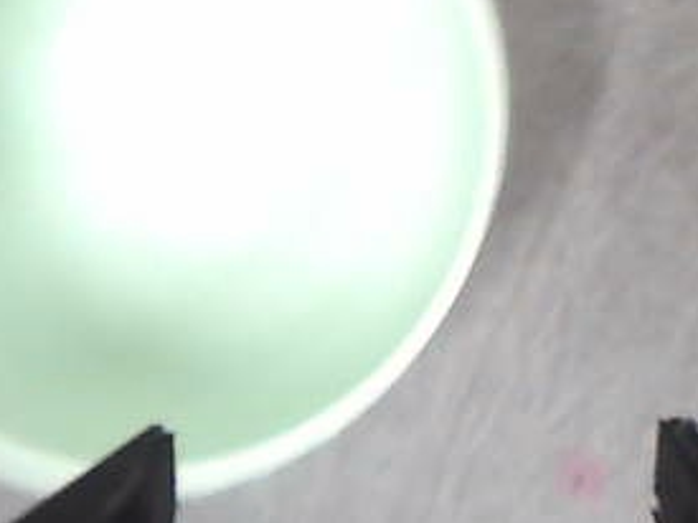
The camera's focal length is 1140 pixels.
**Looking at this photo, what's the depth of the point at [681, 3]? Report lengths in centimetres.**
26.2 cm

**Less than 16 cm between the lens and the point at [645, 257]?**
no

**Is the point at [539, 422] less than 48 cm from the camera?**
yes

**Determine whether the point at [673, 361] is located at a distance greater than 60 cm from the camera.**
no

